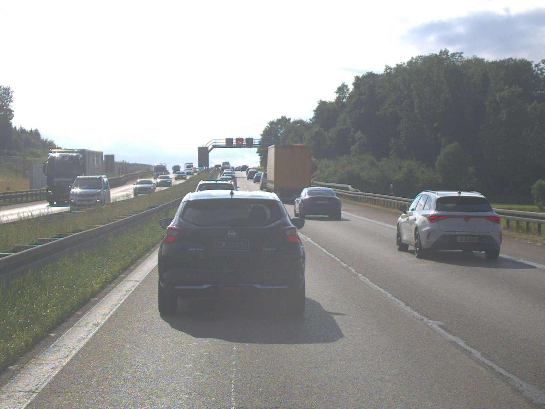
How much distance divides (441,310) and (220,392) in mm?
6331

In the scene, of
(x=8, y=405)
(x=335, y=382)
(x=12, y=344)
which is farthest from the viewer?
(x=12, y=344)

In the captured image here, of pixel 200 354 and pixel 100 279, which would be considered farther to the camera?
pixel 100 279

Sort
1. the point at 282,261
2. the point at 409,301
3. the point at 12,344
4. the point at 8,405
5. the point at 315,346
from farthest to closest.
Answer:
the point at 409,301, the point at 282,261, the point at 315,346, the point at 12,344, the point at 8,405

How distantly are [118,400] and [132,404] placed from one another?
0.33m

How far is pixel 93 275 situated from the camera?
15.6m

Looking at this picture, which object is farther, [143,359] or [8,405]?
[143,359]

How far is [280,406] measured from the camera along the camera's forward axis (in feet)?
27.1

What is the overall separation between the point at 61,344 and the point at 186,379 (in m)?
2.41

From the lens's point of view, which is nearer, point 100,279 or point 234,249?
point 234,249

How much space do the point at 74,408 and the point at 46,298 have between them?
453cm

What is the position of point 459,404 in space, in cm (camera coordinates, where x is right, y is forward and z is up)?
(132, 827, -140)

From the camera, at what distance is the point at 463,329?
1271 centimetres

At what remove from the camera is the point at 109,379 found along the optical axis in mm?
9306

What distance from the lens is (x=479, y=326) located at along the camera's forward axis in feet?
42.7

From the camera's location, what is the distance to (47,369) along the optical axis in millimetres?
9656

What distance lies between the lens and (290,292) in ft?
43.4

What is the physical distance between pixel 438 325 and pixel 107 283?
578cm

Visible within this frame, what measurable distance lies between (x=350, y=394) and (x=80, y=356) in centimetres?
291

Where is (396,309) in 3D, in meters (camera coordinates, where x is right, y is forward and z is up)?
(1.56, 14.69, -1.31)

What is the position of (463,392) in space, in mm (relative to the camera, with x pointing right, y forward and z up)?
(1436, 8803, -1402)

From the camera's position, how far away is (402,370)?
32.1 feet

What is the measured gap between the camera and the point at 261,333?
12162 millimetres
